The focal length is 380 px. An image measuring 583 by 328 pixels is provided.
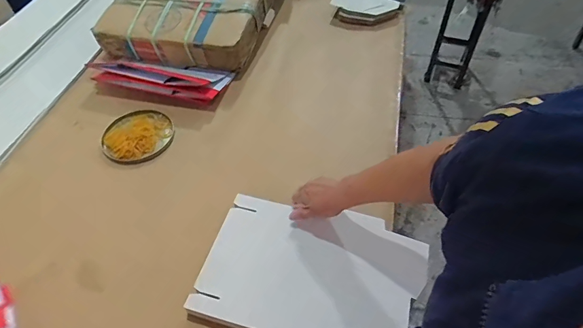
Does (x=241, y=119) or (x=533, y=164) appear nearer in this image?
(x=533, y=164)

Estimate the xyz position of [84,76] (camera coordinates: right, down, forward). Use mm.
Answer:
(-567, -239, 1037)

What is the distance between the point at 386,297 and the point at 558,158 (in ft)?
1.56

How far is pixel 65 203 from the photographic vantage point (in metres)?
0.81

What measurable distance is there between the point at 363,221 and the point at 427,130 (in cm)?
145.0

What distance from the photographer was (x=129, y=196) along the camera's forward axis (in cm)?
90.4

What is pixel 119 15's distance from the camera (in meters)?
1.10

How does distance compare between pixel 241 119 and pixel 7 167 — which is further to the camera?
pixel 241 119

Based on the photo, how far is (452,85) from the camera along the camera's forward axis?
231.0 cm

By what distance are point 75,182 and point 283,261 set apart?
20.38 inches

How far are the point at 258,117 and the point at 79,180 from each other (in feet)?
2.03

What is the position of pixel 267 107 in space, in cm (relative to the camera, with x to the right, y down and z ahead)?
(-8.2, -19.2, 128.2)

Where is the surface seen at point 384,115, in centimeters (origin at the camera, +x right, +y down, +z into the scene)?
(28.3, -14.7, 114.8)

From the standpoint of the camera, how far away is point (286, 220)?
0.71 m

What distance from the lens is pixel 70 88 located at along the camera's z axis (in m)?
1.02

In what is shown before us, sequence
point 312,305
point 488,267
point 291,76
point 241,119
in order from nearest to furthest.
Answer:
point 488,267, point 312,305, point 291,76, point 241,119

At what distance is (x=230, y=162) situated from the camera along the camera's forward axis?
1.41 metres

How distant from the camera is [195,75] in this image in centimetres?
100.7

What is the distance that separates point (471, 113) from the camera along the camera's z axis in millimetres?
2053

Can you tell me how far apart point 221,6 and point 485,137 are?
0.98 meters

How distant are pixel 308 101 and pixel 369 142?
0.790ft

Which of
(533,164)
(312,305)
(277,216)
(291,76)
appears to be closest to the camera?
(533,164)

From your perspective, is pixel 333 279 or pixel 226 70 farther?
pixel 226 70
